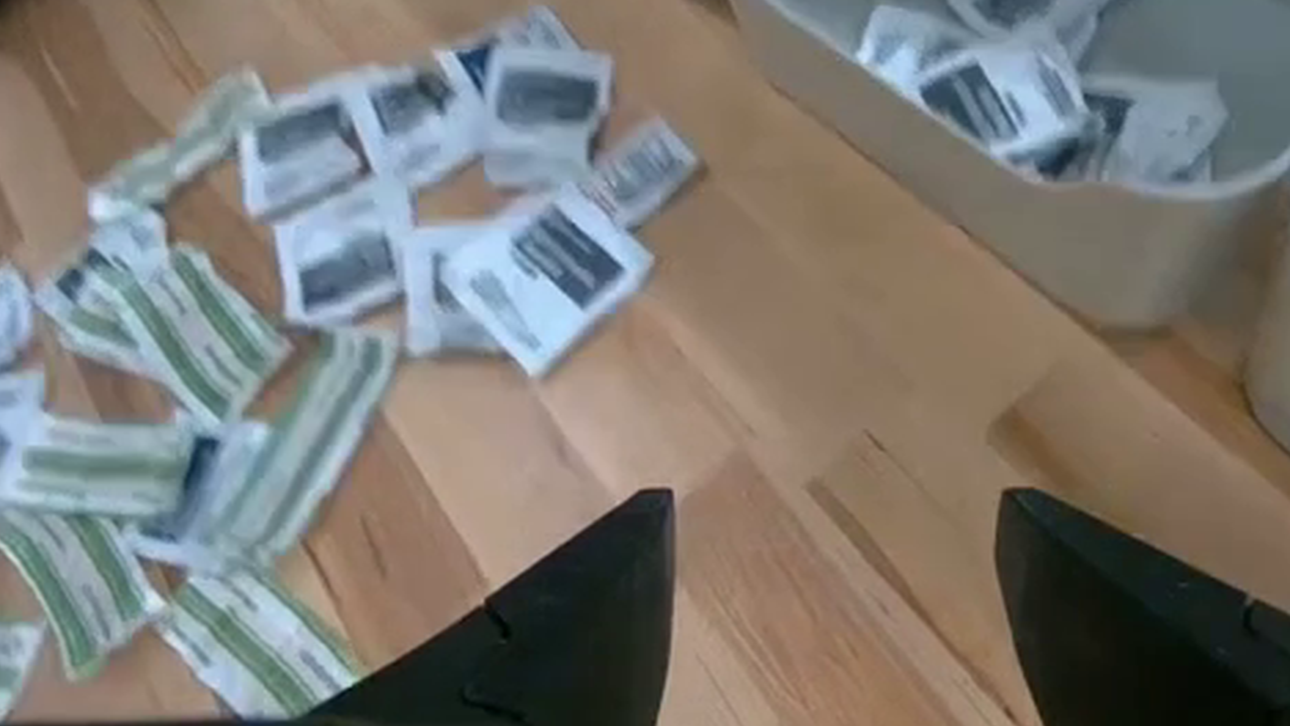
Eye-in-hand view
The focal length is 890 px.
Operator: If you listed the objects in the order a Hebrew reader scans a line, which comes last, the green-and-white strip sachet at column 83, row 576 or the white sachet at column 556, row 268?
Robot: the green-and-white strip sachet
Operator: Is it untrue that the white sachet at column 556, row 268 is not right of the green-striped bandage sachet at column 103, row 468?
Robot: yes
